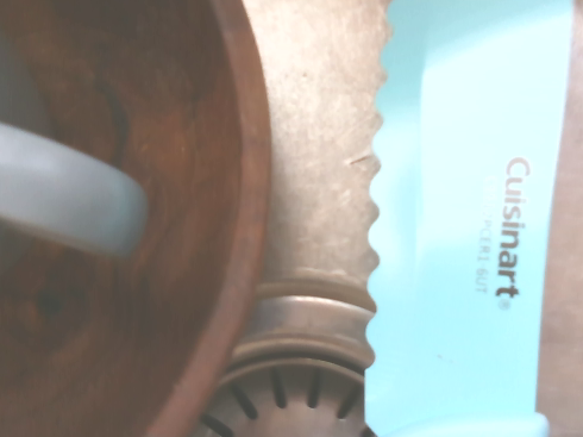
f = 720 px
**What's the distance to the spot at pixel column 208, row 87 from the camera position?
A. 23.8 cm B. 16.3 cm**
B

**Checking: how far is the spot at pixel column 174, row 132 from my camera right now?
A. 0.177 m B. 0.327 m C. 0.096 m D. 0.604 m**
A

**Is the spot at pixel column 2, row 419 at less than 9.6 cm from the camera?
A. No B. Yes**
A

